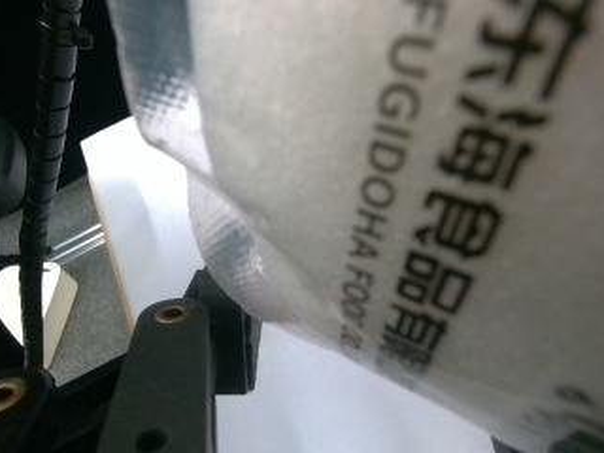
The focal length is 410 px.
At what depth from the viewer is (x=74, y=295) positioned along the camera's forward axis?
1.117 meters

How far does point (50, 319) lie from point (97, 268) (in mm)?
191

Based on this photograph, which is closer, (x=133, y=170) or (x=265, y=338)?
(x=265, y=338)

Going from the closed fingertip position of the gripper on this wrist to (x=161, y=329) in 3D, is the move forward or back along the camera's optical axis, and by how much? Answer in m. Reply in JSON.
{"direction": "back", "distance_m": 0.035}

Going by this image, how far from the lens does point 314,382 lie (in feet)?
0.652

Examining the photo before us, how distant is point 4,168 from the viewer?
0.671 ft

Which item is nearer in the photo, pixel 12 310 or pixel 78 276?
pixel 12 310

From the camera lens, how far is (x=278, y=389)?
200mm

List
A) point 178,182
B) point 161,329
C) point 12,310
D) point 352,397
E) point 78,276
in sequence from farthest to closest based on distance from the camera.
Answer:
point 78,276 > point 12,310 > point 178,182 > point 352,397 > point 161,329

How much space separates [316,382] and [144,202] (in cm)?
17.8

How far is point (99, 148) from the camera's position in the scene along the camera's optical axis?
33.7cm

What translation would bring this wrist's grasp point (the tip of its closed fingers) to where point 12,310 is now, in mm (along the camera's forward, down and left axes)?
(889, 201, 723)

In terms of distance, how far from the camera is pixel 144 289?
251 millimetres

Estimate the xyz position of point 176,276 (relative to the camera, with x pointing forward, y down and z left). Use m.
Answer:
(0.251, 0.031, 0.077)

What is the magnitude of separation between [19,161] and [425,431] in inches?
9.52

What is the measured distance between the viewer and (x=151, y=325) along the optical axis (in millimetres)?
78

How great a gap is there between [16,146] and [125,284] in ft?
0.323

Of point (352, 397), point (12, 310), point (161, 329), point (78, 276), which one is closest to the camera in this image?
point (161, 329)

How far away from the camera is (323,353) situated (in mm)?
206

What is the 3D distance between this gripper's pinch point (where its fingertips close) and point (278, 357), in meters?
0.116

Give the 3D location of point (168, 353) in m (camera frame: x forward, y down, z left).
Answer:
(0.071, 0.022, 0.023)

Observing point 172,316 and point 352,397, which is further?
point 352,397

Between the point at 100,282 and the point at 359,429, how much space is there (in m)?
1.122

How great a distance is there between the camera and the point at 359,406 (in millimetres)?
188

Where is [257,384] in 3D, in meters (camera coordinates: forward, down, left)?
(0.204, 0.079, 0.022)

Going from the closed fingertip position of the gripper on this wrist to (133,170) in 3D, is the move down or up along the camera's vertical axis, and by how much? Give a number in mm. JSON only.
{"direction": "up", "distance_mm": 49}
